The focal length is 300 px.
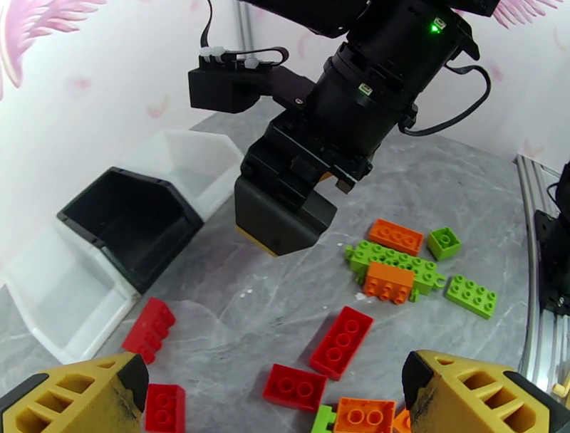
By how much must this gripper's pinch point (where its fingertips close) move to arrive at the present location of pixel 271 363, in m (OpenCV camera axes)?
(-0.007, 0.080, 0.166)

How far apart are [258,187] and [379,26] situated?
11.6 cm

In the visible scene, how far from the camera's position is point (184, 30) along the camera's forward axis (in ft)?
1.788

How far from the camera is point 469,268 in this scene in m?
0.301

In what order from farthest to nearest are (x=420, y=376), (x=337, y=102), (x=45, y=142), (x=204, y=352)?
1. (x=45, y=142)
2. (x=204, y=352)
3. (x=337, y=102)
4. (x=420, y=376)

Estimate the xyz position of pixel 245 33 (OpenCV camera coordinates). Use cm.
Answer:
(-8.3, -51.7, 67.2)

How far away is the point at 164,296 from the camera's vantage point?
1.050 ft

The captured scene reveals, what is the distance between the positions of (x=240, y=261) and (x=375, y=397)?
21.5 cm

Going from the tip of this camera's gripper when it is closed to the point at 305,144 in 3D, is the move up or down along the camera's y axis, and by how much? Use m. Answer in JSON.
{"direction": "up", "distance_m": 0.094}

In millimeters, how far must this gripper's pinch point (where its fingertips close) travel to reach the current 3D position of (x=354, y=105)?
136

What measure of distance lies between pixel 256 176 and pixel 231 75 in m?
0.072

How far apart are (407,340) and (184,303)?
0.785 ft

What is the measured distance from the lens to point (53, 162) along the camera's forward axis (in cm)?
41.1

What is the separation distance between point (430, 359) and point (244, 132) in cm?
57.3

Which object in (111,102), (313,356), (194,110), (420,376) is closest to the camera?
(420,376)

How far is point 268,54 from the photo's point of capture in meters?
0.696

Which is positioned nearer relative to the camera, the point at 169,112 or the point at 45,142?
the point at 45,142

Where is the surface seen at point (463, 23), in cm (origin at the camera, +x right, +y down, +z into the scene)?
(10.7, -11.6, 11.0)

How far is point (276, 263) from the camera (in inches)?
13.47

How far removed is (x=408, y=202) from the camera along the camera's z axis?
15.50 inches

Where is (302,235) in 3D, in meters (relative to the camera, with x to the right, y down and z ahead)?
(0.015, 0.005, 0.175)

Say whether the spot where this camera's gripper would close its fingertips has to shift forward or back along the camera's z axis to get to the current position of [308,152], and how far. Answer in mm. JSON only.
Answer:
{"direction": "forward", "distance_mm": 70}

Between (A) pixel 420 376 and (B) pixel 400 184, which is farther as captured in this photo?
(B) pixel 400 184

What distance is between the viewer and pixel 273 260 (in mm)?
347

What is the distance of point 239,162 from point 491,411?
0.409 meters

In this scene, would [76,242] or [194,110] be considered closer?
[76,242]

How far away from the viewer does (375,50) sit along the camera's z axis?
5.01 inches
